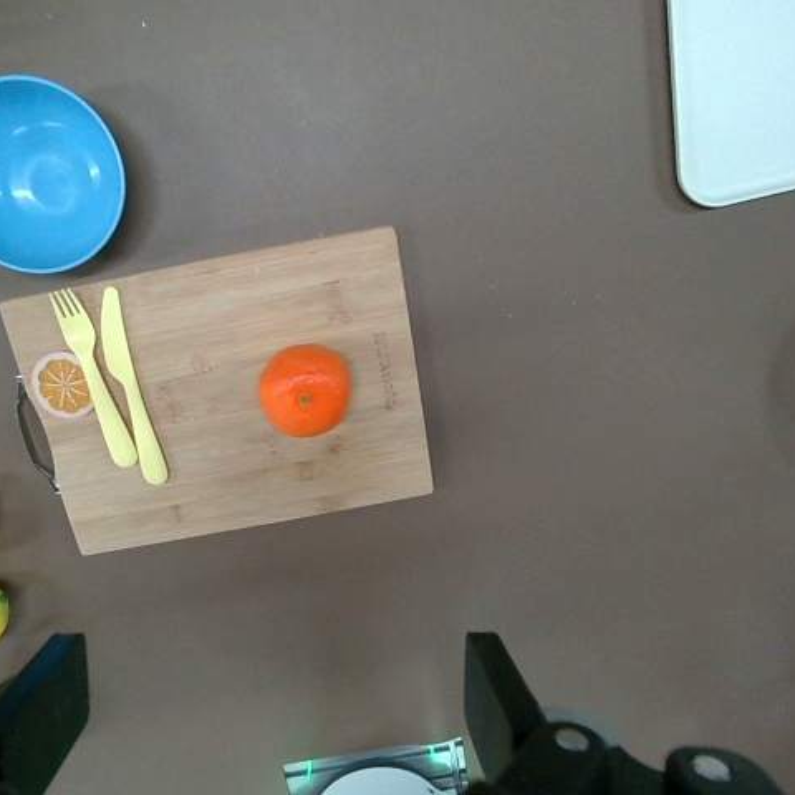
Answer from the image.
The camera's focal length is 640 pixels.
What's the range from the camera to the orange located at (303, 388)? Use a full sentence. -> The orange located at (303, 388) is at a depth of 48.9 cm.
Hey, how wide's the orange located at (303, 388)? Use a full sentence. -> The breadth of the orange located at (303, 388) is about 7.1 cm.
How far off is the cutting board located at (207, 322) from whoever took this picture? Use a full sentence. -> In this image, the depth of the cutting board located at (207, 322) is roughly 53.0 cm.
